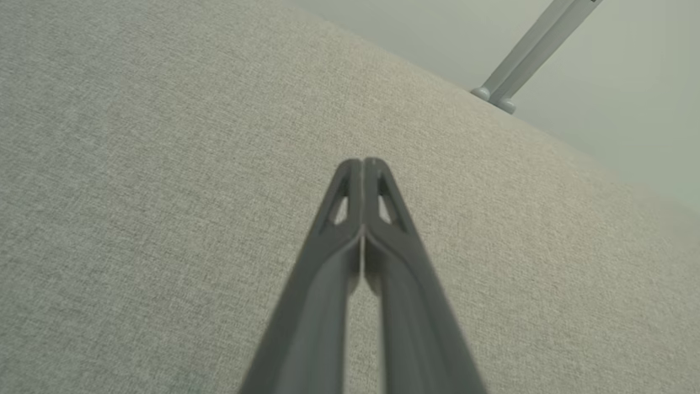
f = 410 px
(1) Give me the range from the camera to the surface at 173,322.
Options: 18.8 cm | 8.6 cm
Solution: 18.8 cm
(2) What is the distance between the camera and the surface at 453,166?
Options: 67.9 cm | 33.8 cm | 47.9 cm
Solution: 33.8 cm
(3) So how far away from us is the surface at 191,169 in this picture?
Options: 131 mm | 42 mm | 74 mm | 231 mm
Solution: 231 mm
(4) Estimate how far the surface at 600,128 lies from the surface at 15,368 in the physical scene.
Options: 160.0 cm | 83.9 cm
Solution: 83.9 cm
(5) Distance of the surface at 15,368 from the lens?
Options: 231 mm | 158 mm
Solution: 158 mm
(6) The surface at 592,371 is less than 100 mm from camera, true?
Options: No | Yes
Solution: No
